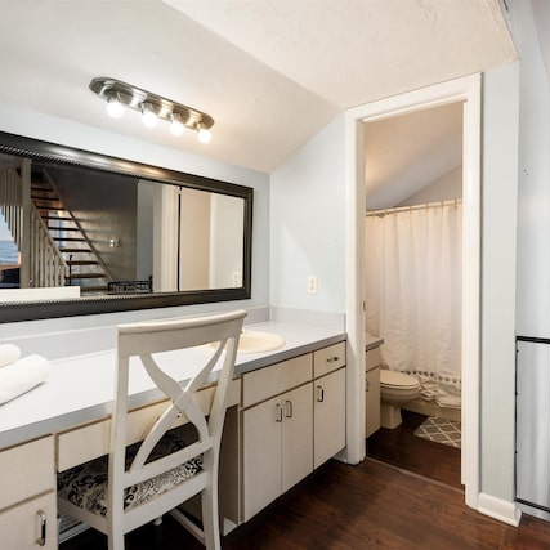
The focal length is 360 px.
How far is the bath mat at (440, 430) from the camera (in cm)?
280.3
